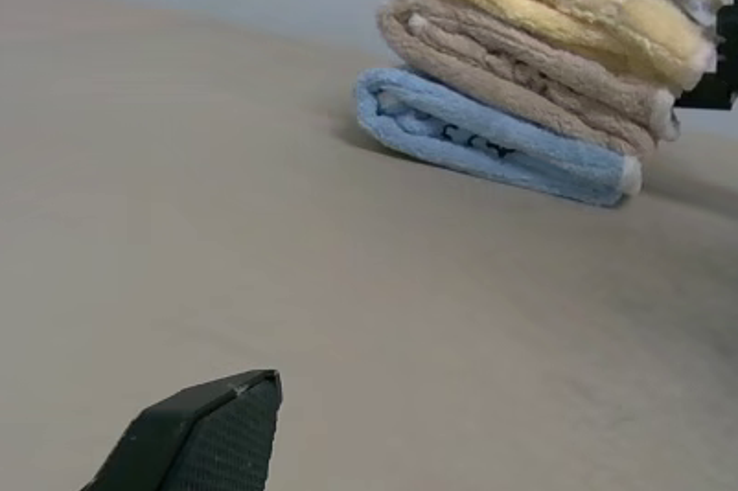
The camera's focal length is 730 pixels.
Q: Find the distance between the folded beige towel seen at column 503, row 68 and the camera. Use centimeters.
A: The camera is 34.2 centimeters from the folded beige towel seen at column 503, row 68.
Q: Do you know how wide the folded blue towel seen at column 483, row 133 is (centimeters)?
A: I'd say 3.2 centimeters.
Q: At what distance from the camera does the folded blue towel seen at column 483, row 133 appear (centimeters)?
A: Depth: 35.8 centimeters.
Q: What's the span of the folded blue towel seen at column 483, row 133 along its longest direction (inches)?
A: It comes to about 5.6 inches.
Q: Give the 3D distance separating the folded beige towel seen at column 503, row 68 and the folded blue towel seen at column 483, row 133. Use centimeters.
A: I'd say 3.2 centimeters.
